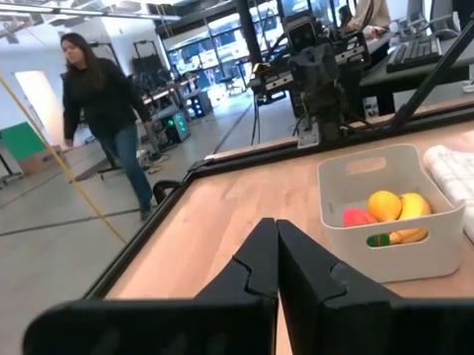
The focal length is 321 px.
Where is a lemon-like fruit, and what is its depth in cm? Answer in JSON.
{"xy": [384, 205], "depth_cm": 41.2}
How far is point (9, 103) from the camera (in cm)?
532.8
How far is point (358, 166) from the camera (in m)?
0.488
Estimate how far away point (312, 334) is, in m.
0.067
